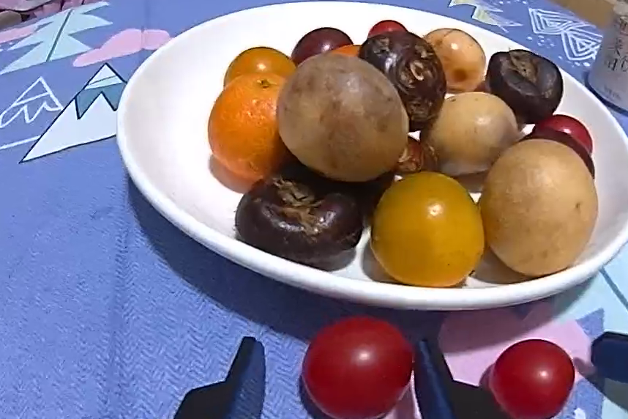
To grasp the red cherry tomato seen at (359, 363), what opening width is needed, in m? Maybe 0.031 m.
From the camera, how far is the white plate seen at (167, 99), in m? Depth: 0.206 m.
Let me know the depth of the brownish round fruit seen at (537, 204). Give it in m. Roughly 0.127 m from the viewpoint.
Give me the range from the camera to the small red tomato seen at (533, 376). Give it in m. Roughly 0.119 m from the viewpoint.
